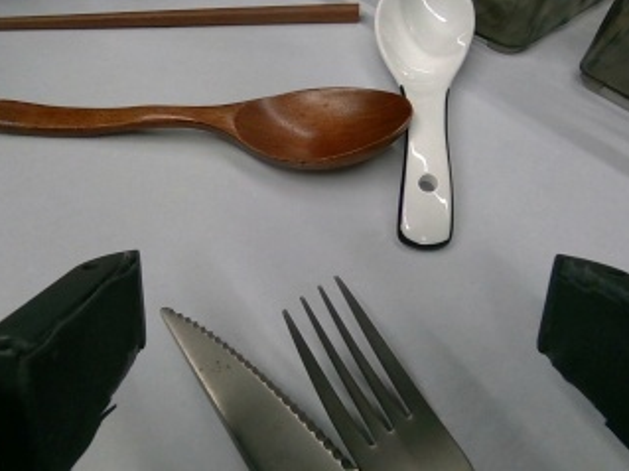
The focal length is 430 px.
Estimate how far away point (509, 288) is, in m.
0.127
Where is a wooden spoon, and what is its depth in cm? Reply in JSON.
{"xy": [314, 131], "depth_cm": 15.4}
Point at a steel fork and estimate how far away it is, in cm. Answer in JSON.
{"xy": [407, 442], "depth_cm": 10.5}
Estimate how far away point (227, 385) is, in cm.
11.5
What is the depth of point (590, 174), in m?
0.149
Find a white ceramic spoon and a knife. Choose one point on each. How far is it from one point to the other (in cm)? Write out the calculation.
White ceramic spoon: at (424, 24), depth ~ 18.8 cm
Knife: at (280, 444), depth ~ 10.5 cm
Gap in the image plane ~ 15.6 cm
Depth gap = 18.8 - 10.5 = 8.3 cm
Total distance = sqrt(gap in the image plane**2 + depth gap**2) = sqrt(15.6**2 + 8.3**2) = 17.7 cm
